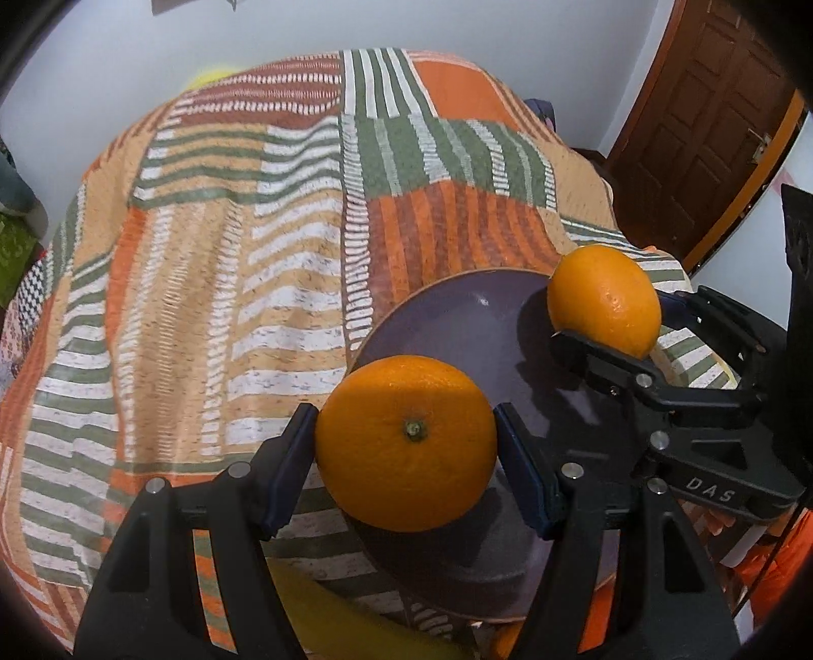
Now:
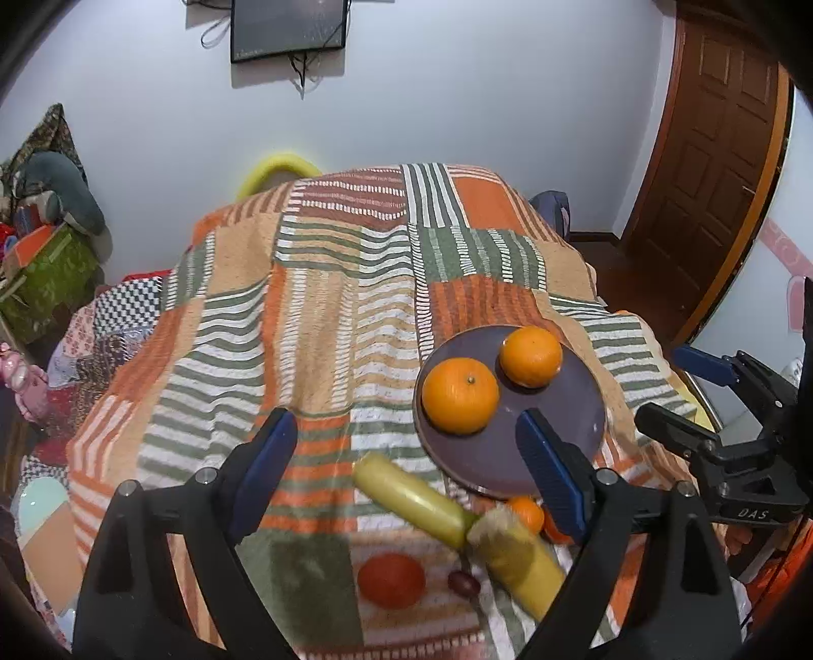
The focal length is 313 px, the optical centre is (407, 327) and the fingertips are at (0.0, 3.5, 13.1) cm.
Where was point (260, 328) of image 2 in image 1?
[107, 318]
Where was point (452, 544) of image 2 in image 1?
out of view
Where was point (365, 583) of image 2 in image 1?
out of view
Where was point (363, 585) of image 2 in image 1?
out of view
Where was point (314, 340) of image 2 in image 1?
[168, 330]
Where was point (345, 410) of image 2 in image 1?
[217, 463]
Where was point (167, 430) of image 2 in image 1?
[36, 496]
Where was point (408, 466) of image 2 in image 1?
[334, 570]
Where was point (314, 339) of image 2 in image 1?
[168, 328]
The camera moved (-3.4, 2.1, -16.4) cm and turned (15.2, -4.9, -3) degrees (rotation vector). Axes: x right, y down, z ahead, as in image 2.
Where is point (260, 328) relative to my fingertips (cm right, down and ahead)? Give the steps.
Same point in image 1: (107, 318)
Lens distortion: too large to triangulate
Estimated depth ≈ 31.5 cm
Right of the camera ≈ -16.0 cm
Down from the camera ≈ 0.1 cm
From the fingertips = (right, down, depth) − fingertips = (-16.0, 0.1, 31.5) − (0.0, 3.5, 13.1) = (-16.0, -3.4, 18.4) cm
Between the fingers? no
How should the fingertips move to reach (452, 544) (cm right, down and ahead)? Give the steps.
Same point in image 1: out of view, so can't triangulate
Estimated depth ≈ 19.0 cm
Right of the camera ≈ 3.3 cm
Down from the camera ≈ 16.2 cm
From the fingertips = (right, down, depth) − fingertips = (3.3, 16.2, 19.0) − (0.0, 3.5, 13.1) = (3.3, 12.7, 5.9) cm
Between the fingers? no
